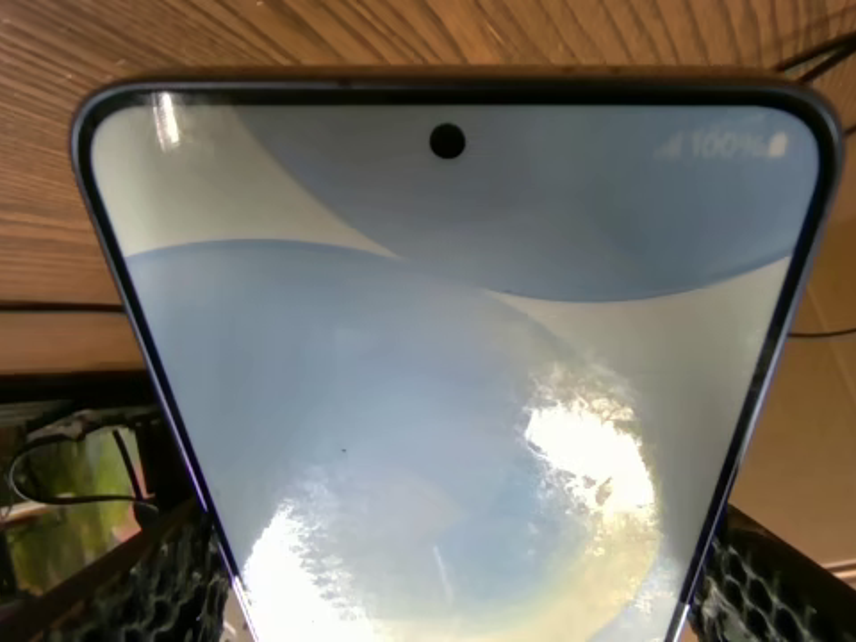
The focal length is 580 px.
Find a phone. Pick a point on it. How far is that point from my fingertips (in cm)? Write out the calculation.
Where the fingertips would meet: at (466, 526), depth ≈ 9.5 cm
Phone: at (460, 270), depth ≈ 6.7 cm
Ahead = object depth - fingertip depth = 6.7 - 9.5 = -2.8 cm
Right of the fingertips ≈ 0.0 cm
Down from the fingertips ≈ -4.0 cm
Distance = sqrt(ahead^2 + right^2 + down^2) = sqrt((-2.8)^2 + 0.0^2 + (-4.0)^2) = 4.9 cm
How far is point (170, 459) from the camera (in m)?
0.441
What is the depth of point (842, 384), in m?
0.765
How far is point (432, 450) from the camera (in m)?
0.082
